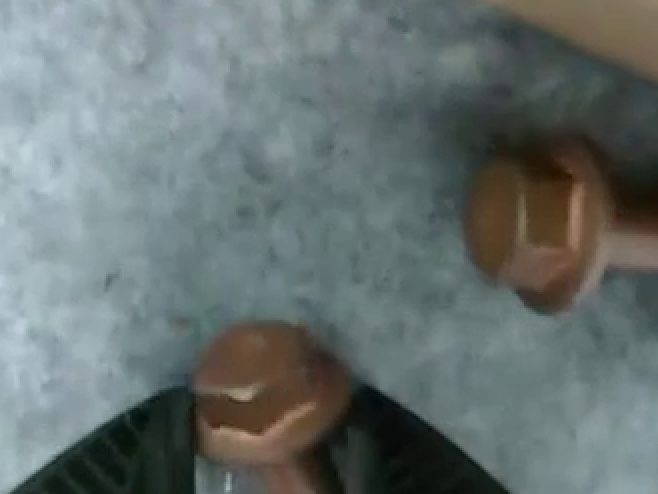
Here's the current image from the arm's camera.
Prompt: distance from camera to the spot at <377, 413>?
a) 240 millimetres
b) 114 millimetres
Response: b)

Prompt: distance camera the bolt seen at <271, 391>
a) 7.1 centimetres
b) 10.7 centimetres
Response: b)

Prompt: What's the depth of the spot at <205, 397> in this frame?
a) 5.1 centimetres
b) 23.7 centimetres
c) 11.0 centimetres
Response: c)

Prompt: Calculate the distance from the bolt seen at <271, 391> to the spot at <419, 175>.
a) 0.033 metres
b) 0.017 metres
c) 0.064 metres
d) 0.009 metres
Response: a)

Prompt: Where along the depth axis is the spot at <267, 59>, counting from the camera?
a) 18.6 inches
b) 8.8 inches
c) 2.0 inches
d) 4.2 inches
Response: d)

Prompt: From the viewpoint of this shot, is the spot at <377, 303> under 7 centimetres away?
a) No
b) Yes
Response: a)

